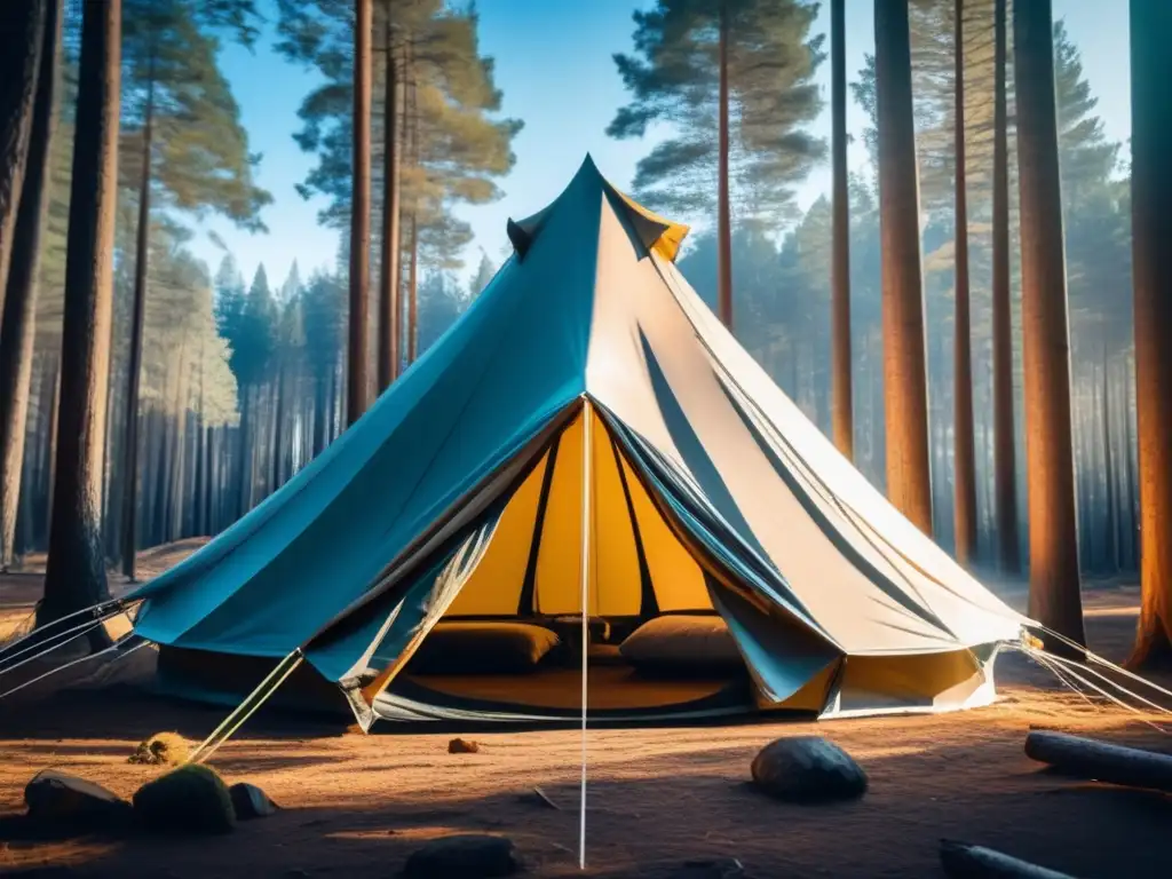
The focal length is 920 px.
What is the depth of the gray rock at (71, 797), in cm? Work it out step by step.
Endpoints: (24, 791), (130, 812)
Physical size ≈ 33.4 cm
Size in pixels = √((130 − 24)² + (812 − 791)²) = 108 px
Distance from the camera = focal length × physical size / size in pixels = 920 × 33.4 / 108 = 284.5 cm
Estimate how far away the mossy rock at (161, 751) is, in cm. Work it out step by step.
Endpoints: (128, 761), (194, 746)
Physical size ≈ 27.5 cm
Size in pixels = √((194 − 128)² + (761 − 746)²) = 68 px
Distance from the camera = focal length × physical size / size in pixels = 920 × 27.5 / 68 = 372.1 cm
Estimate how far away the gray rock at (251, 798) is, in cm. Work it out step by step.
Endpoints: (233, 808), (279, 808)
Physical size ≈ 14.9 cm
Size in pixels = 279 − 233 = 46 px
Distance from the camera = focal length × physical size / size in pixels = 920 × 14.9 / 46 = 298.0 cm
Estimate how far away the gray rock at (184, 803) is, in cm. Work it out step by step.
Endpoints: (132, 799), (231, 799)
Physical size ≈ 30.5 cm
Size in pixels = 231 − 132 = 99 px
Distance from the camera = focal length × physical size / size in pixels = 920 × 30.5 / 99 = 283.4 cm
